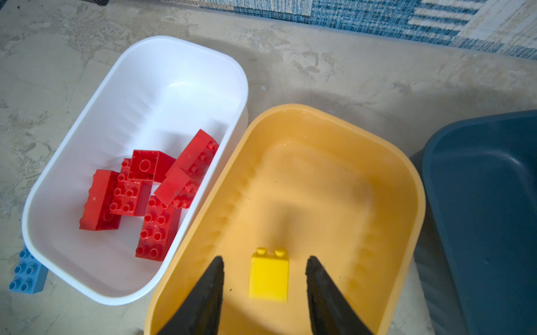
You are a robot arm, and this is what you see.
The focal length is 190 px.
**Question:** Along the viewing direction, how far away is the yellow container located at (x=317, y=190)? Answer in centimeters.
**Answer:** The distance between the lens and the yellow container located at (x=317, y=190) is 22.1 centimeters.

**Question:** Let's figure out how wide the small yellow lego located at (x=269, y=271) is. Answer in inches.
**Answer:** Width-wise, the small yellow lego located at (x=269, y=271) comes in at 1.4 inches.

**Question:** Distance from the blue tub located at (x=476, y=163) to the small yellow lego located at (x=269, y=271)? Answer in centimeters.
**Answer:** Measured point to point, the small yellow lego located at (x=269, y=271) and the blue tub located at (x=476, y=163) are 25.5 centimeters apart.

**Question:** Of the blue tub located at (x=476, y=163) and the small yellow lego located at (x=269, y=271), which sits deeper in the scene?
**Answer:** Of the blue tub located at (x=476, y=163) and the small yellow lego located at (x=269, y=271), the more distant from the viewpoint is the blue tub.

